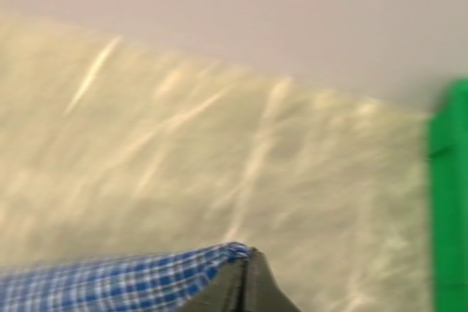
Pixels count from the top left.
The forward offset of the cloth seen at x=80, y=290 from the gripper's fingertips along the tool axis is 4 cm.
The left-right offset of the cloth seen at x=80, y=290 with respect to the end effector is 11 cm to the left.
